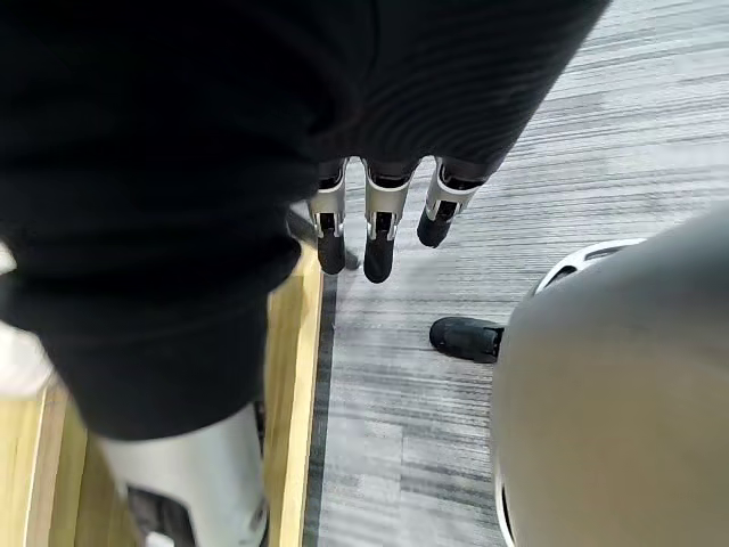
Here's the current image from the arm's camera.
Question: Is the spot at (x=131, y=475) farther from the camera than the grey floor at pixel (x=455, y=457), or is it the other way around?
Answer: the grey floor at pixel (x=455, y=457)

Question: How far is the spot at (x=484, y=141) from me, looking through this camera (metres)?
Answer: 0.077 m

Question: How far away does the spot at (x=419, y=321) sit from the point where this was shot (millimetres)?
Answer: 557 mm

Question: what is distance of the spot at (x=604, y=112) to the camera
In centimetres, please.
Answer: 50.6 cm

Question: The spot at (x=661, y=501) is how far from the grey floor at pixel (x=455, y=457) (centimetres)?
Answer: 45.3 cm

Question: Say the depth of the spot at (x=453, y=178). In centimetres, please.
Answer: 11.8 cm

